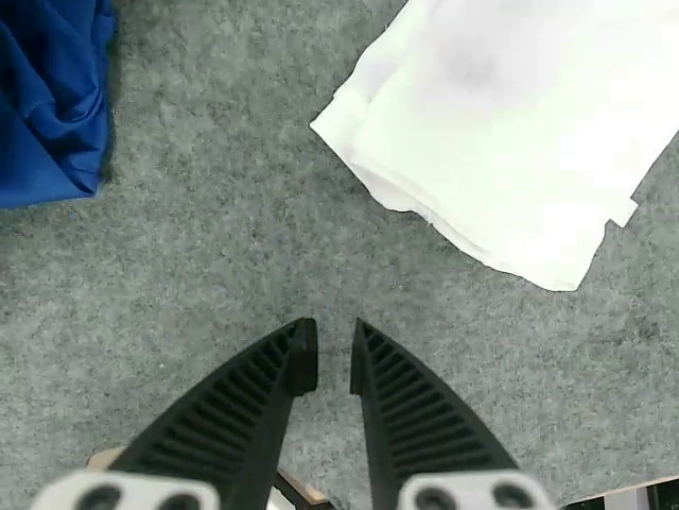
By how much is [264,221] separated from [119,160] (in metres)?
0.077

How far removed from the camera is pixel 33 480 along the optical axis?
26.3cm

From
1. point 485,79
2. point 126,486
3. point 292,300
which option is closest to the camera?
point 126,486

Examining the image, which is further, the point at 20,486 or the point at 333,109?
the point at 20,486

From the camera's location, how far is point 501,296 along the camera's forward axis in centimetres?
27.2

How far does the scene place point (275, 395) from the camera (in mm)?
105

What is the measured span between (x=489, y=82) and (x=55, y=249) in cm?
23.0

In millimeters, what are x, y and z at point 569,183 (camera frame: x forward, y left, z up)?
(239, -109, 36)

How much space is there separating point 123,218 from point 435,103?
0.541 feet

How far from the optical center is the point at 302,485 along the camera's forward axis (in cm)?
28.0

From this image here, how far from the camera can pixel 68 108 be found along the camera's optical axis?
216mm

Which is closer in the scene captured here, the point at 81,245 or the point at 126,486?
the point at 126,486

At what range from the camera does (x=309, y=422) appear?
273 millimetres

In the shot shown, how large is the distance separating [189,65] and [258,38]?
0.036m

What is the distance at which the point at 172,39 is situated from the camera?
230mm

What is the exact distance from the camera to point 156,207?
0.800 feet

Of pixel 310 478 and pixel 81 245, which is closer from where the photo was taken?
pixel 81 245

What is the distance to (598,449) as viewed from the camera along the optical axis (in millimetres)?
296

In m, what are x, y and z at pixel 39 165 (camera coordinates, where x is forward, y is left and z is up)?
(0.216, 0.139, 0.041)

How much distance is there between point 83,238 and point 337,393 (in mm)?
157

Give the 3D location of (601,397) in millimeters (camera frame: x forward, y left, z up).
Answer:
(290, -152, -86)

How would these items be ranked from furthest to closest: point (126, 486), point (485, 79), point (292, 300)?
point (292, 300) → point (485, 79) → point (126, 486)

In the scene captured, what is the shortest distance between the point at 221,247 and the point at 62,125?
0.292 feet
